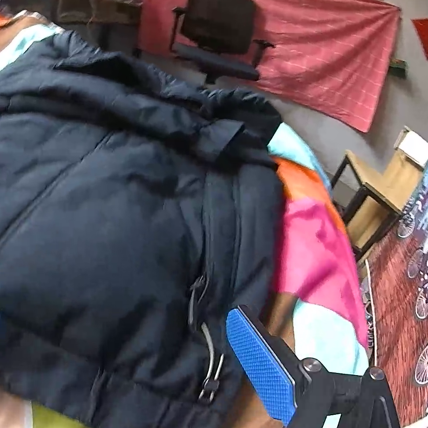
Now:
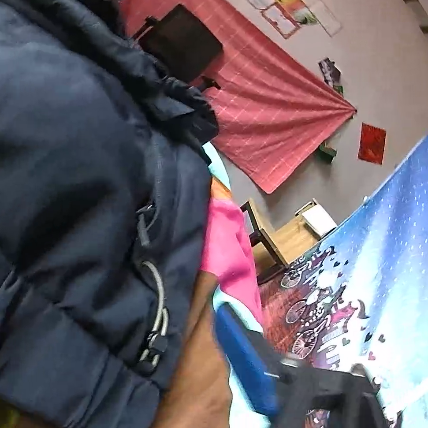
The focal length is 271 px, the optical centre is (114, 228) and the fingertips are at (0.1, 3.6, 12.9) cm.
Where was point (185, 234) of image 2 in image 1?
[247, 277]
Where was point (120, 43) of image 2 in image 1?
[145, 105]
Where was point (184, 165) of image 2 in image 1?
[244, 198]
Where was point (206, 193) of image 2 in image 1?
[272, 213]
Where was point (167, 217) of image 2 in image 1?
[224, 273]
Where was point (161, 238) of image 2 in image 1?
[219, 296]
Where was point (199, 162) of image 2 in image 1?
[262, 178]
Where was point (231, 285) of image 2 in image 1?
[313, 293]
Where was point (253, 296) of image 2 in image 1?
[339, 294]
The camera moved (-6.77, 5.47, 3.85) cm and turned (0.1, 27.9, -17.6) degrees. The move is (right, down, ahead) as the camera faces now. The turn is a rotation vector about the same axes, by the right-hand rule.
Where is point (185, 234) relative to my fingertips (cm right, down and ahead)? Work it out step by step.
Same point in image 1: (247, 277)
Lens distortion: too large to triangulate
Depth by eye ~ 19.4 cm
Right of the camera = (x - centre x) * depth / focal length = (185 - 114) * 19.4 / 271 = 5.1 cm
Down from the camera = (y - centre y) * depth / focal length = (234 - 228) * 19.4 / 271 = 0.4 cm
From the fingertips = (right, down, depth) - fingertips = (5.1, 0.4, 19.4) - (0.1, 3.6, 12.9) = (5.0, -3.2, 6.5) cm
Between the fingers? no
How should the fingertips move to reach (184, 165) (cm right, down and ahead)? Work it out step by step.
Same point in image 1: (244, 198)
Lens distortion: too large to triangulate
Depth by eye ~ 26.5 cm
Right of the camera ~ 7.2 cm
Down from the camera ~ -6.4 cm
From the fingertips = (right, down, depth) - fingertips = (7.2, -6.4, 26.5) - (0.1, 3.6, 12.9) = (7.1, -10.0, 13.6) cm
Between the fingers? no
